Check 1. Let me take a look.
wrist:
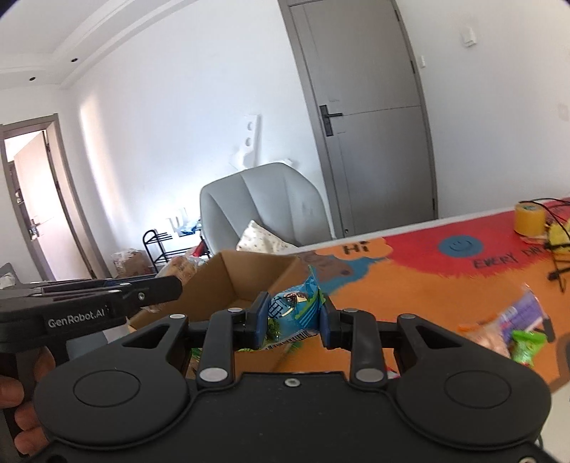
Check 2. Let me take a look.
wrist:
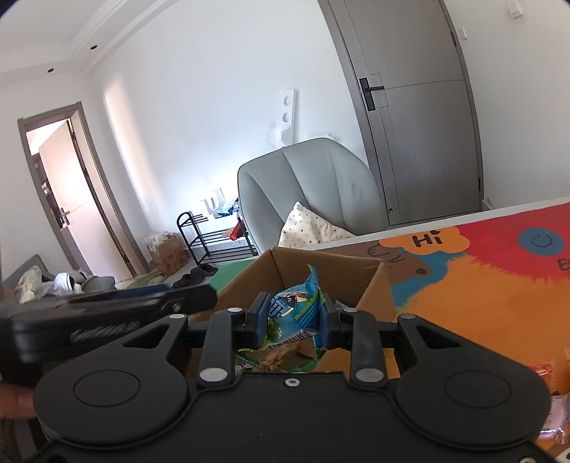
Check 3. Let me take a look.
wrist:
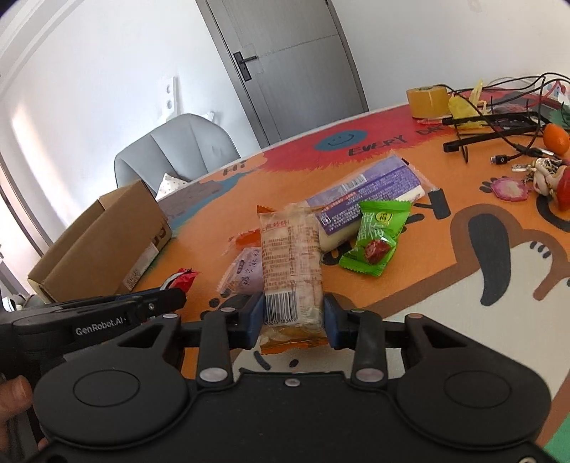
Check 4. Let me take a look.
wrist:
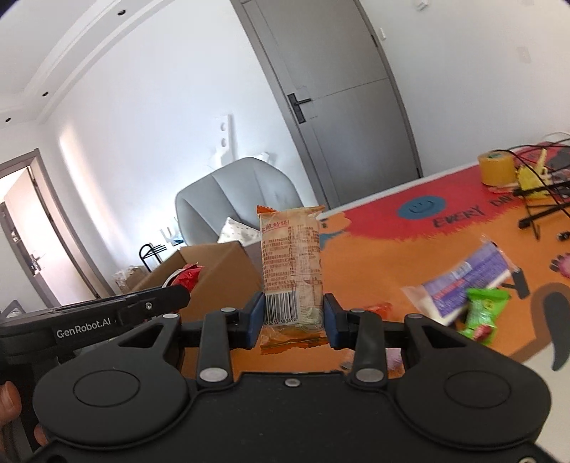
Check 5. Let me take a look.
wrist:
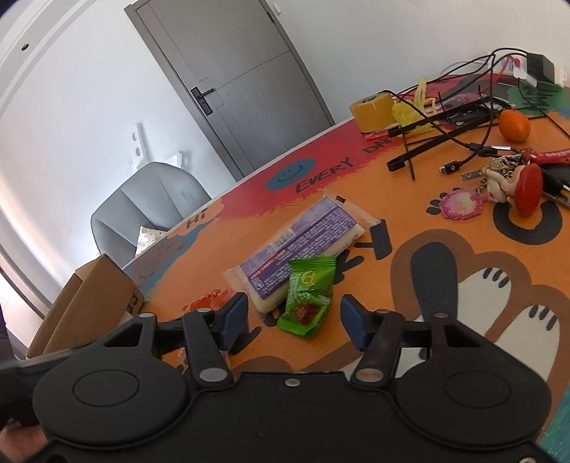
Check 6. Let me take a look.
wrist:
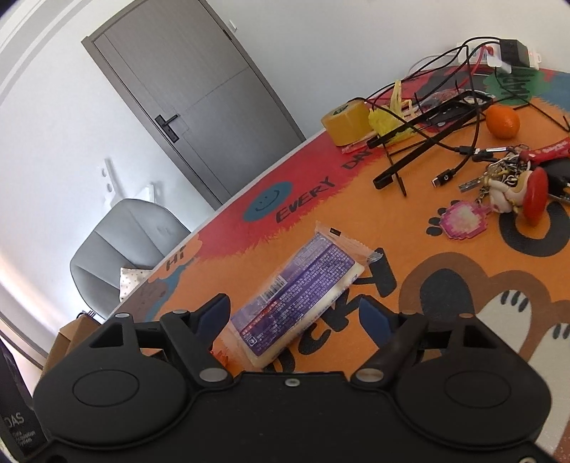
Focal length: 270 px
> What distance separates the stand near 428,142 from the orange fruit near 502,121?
10 cm.
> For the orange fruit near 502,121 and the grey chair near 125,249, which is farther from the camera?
The grey chair.
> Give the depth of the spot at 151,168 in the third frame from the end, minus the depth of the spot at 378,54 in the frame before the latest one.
115 cm.
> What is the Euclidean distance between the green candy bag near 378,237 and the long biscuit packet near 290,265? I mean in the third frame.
8 cm.
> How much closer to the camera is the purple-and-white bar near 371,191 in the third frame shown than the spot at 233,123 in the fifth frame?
156 cm.
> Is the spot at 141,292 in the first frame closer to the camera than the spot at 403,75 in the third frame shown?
Yes.
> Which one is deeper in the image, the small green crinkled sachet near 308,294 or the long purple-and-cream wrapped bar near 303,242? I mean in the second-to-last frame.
The long purple-and-cream wrapped bar.
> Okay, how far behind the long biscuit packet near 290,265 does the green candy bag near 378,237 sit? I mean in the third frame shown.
4 cm.
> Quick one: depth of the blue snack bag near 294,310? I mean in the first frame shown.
12 cm.
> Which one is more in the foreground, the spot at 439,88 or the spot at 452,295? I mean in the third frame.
The spot at 452,295.
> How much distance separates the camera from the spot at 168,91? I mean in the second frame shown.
182 cm.
